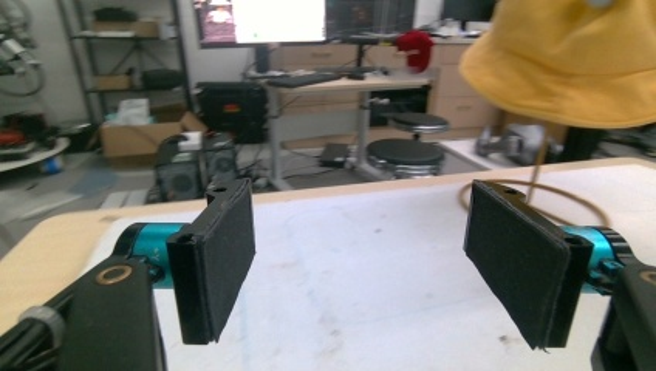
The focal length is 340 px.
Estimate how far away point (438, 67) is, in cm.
270.7
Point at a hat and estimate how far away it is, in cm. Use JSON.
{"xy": [415, 42], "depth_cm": 161.1}
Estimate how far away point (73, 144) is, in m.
2.453
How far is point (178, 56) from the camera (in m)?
2.575
